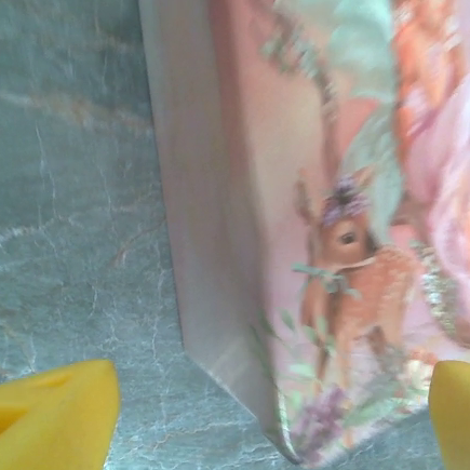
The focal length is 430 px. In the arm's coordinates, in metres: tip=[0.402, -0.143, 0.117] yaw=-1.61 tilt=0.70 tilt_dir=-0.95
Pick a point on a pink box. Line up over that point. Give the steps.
Pink box: at (387, 135)
Spot straight below the gripper: (140, 297)
Gap right in the picture ≈ 0.054 m
Gap up in the picture ≈ 0.060 m
Picture right, in the arm's axes = (cos(yaw), sin(yaw)) = (cos(-1.61), sin(-1.61)) = (-0.039, -0.999)
Picture up, in the arm's axes = (-sin(yaw), cos(yaw)) = (0.999, -0.039)
Move = gap right × picture right + gap up × picture up = 0.054 × (-0.039, -0.999) + 0.060 × (0.999, -0.039) = (0.058, -0.056) m
Target = tip + move = (0.402, -0.143) + (0.058, -0.056) = (0.460, -0.199) m
Length of the move = √(0.058² + (-0.056)²) = 0.081 m
Lined up to begin with (within 0.02 m)? 0.081 ≥ 0.02, so no
